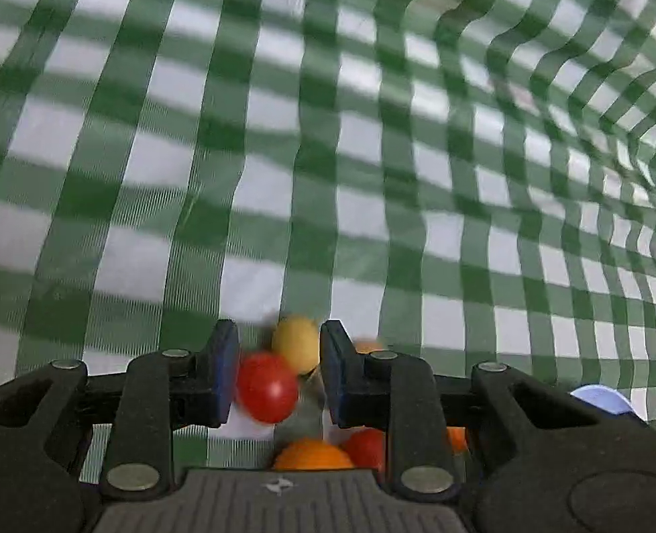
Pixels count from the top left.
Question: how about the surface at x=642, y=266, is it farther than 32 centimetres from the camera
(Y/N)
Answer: Y

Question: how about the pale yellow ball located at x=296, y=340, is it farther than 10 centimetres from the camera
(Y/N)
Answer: Y

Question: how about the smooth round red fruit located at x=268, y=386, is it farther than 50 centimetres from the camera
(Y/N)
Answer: N

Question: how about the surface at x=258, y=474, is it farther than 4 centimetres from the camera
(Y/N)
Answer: Y

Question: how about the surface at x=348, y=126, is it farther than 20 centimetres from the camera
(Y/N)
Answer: Y

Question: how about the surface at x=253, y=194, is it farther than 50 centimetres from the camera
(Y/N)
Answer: N

